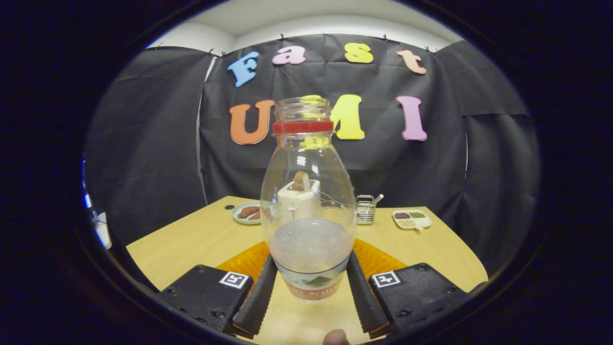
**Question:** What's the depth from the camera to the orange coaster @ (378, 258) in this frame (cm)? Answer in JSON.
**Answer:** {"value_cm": 9}

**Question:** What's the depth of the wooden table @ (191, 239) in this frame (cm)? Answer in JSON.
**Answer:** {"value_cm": 40}

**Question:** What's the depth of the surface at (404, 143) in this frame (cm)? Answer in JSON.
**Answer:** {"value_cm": 68}

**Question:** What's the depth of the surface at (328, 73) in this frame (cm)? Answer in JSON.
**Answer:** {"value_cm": 75}

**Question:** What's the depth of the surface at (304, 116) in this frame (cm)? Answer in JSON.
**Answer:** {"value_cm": 8}

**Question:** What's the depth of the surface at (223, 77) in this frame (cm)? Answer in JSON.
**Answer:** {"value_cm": 86}

